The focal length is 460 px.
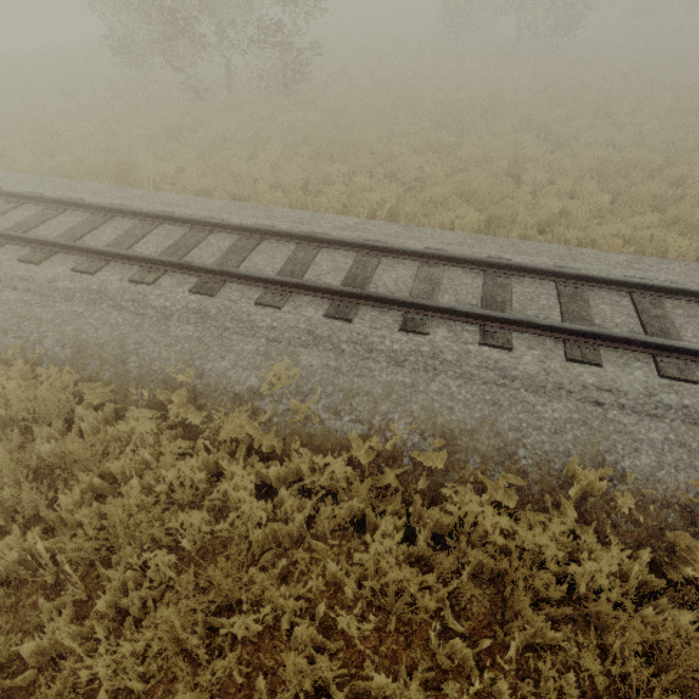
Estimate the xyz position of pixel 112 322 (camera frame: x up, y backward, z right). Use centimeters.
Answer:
(39, -657, -347)

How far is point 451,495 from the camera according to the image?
4686mm

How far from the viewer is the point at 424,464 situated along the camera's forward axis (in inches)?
190

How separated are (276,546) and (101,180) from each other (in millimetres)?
10598

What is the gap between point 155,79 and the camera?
19.7 metres

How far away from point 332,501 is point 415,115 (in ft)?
50.0

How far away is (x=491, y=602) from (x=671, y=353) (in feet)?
13.2

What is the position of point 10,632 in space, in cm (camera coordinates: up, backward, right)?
(-248, -383, -297)

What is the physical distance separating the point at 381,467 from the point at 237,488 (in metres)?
1.61

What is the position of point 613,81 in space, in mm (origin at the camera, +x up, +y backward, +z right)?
(11819, -21169, 11613)

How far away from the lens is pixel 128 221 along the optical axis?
8831 mm

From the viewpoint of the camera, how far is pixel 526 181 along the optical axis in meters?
11.9

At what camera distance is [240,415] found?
528 cm

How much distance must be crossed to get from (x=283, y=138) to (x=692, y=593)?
15.0 meters

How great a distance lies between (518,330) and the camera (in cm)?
638

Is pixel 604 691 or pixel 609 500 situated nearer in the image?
pixel 604 691

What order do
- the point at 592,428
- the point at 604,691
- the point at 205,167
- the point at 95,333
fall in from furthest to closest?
1. the point at 205,167
2. the point at 95,333
3. the point at 592,428
4. the point at 604,691

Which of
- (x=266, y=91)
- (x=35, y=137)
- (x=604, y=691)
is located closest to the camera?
(x=604, y=691)

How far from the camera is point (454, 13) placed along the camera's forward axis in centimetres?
2566

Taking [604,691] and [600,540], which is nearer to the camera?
[604,691]

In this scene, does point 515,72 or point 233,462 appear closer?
point 233,462

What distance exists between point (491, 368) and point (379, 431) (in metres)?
1.73
